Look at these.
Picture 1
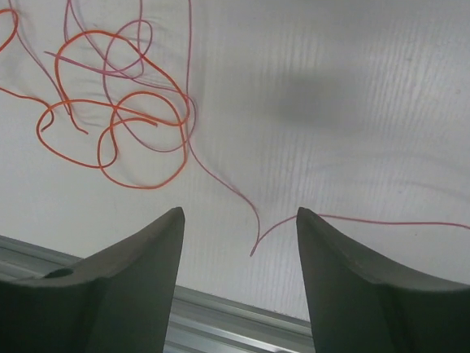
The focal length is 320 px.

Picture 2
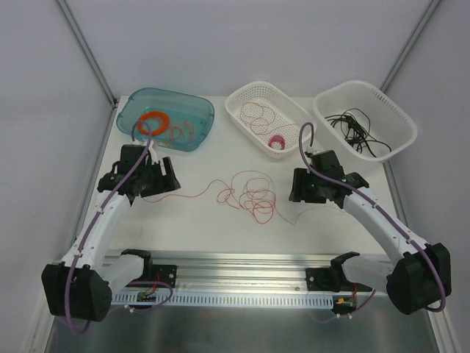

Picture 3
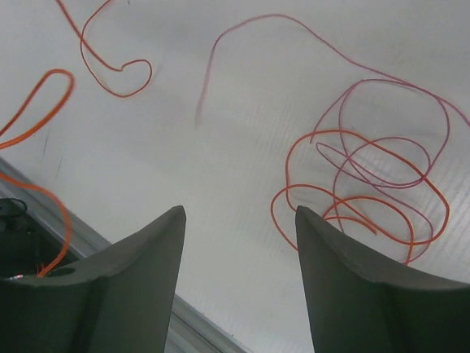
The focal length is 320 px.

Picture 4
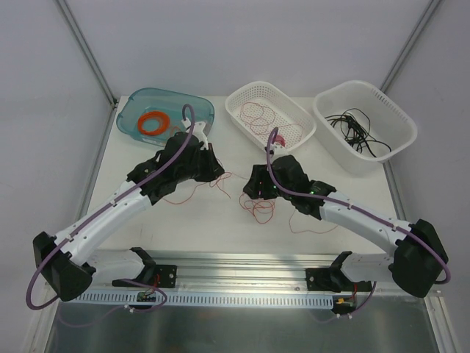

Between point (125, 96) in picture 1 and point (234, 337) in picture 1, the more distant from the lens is point (234, 337) in picture 1.
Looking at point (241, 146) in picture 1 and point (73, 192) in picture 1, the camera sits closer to point (241, 146) in picture 1.
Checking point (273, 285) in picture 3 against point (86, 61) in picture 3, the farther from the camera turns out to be point (86, 61) in picture 3.
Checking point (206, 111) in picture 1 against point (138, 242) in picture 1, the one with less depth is point (138, 242) in picture 1.
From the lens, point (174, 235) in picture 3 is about 130 millimeters away.
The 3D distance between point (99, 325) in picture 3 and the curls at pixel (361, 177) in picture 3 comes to 229 millimeters.
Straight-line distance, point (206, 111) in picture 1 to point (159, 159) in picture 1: 59 millimeters.
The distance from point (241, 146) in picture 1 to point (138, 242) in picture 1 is 150 millimeters.
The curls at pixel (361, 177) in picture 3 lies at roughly 251 millimeters from the camera.
